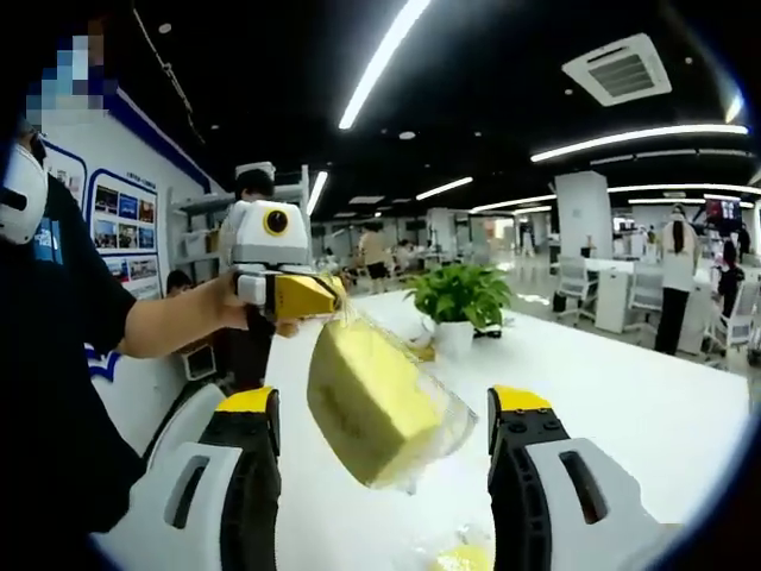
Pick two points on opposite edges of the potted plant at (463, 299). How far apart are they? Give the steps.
Real size ~ 22.8 cm
Opposite edges: (443, 266), (480, 327)
Size in the image = sqrt((480 - 443)**2 + (327 - 266)**2) = 71 px
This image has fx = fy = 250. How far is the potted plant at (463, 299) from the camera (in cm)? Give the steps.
Depth = focal length * real size / size in the image = 250 * 22.8 / 71 = 80.3 cm
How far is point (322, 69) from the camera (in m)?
1.67
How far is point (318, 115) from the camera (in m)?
2.47
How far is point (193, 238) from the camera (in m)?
1.91
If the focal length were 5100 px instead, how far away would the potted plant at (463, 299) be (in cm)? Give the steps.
Depth = focal length * real size / size in the image = 5100 * 22.8 / 71 = 1637.7 cm
